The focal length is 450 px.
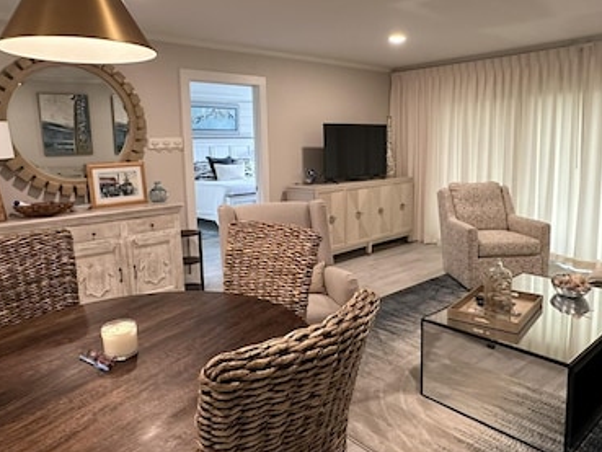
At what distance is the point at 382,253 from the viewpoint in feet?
17.7

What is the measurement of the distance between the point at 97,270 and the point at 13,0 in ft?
6.03

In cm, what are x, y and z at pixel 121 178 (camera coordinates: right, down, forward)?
(-143, -39, 370)

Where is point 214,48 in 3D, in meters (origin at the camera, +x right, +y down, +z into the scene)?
(-0.80, -1.68, 4.22)

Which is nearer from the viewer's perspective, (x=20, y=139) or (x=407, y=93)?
(x=20, y=139)

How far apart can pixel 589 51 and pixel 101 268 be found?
4761 mm

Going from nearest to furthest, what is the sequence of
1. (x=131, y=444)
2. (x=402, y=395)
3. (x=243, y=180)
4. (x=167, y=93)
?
(x=131, y=444), (x=402, y=395), (x=167, y=93), (x=243, y=180)

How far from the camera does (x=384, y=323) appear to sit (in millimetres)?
3327

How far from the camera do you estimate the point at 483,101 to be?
5.07m

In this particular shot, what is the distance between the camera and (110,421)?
3.43 feet

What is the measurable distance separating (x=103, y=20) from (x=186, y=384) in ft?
3.05

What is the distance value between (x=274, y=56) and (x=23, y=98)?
2356 mm

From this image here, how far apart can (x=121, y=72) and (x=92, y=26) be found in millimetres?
2861

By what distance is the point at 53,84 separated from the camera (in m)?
3.45

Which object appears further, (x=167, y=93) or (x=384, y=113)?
(x=384, y=113)

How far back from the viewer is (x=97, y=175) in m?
3.57

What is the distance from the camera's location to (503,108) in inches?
194

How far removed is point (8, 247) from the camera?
175cm

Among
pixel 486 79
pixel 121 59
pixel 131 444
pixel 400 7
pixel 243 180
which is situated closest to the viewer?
pixel 131 444

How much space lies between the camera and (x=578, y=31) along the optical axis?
391 cm

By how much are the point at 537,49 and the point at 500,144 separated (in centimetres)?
105

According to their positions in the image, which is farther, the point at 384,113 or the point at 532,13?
the point at 384,113

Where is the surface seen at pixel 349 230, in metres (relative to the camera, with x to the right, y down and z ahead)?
(0.56, 0.05, 5.08)
